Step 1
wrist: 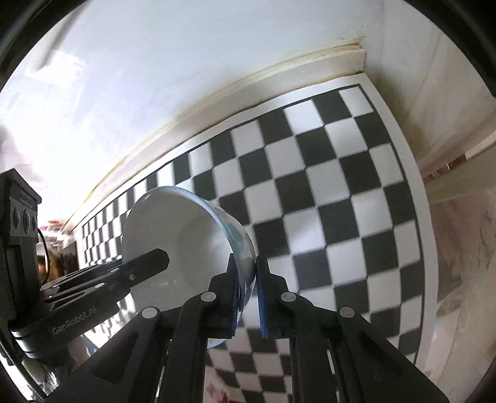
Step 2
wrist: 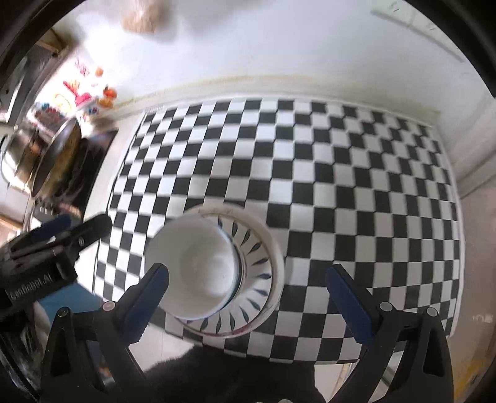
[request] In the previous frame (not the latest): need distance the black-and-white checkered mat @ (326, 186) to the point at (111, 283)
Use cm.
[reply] roughly 22.2 centimetres
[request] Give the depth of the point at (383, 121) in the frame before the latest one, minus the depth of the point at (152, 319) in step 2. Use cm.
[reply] -12.7 centimetres
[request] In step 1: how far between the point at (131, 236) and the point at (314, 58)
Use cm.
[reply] roughly 27.2 centimetres
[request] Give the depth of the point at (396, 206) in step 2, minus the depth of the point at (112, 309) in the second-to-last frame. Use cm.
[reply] 17.2 centimetres
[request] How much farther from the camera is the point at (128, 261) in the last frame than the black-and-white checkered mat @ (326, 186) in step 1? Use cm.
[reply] 14.2 centimetres
